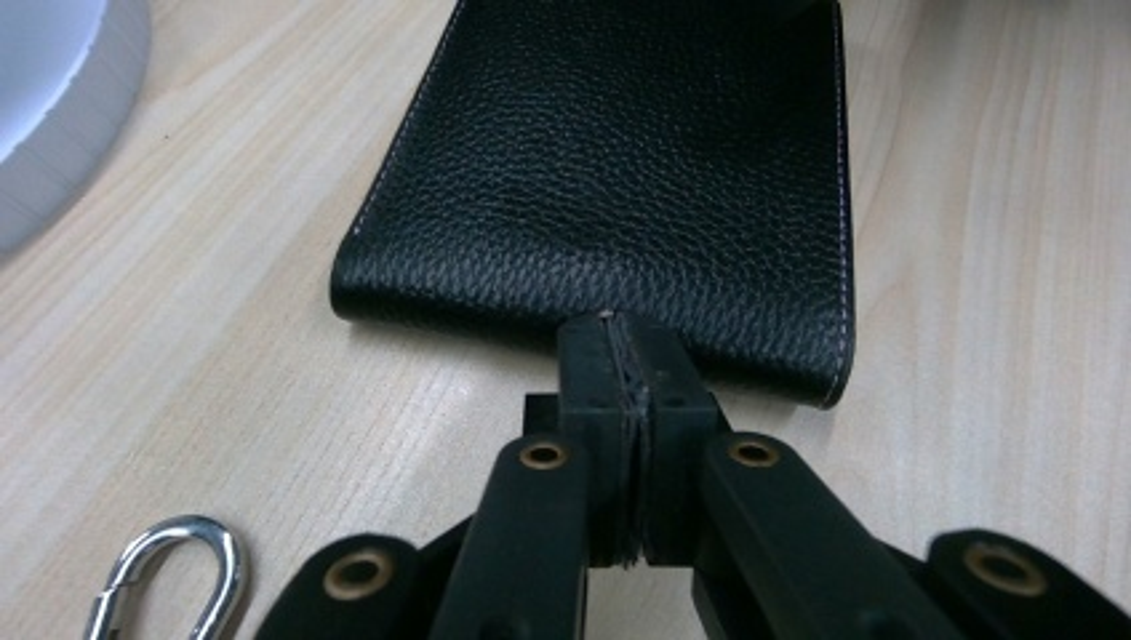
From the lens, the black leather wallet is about 12 centimetres away.
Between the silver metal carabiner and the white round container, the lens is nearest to the silver metal carabiner.
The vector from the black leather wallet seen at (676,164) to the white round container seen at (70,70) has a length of 14 centimetres.
